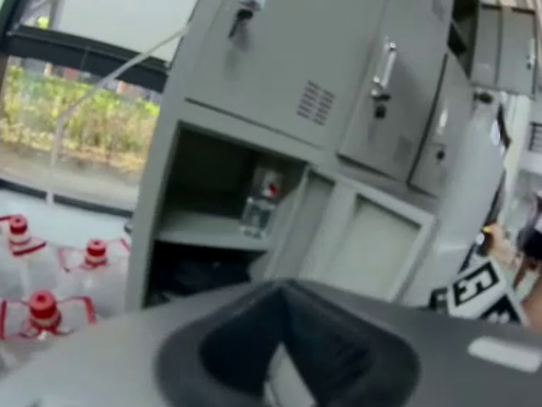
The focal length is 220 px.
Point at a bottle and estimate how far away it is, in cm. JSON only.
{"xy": [261, 205], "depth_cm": 47.6}
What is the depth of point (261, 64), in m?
0.317
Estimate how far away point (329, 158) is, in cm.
42.0
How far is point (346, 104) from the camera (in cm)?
40.5
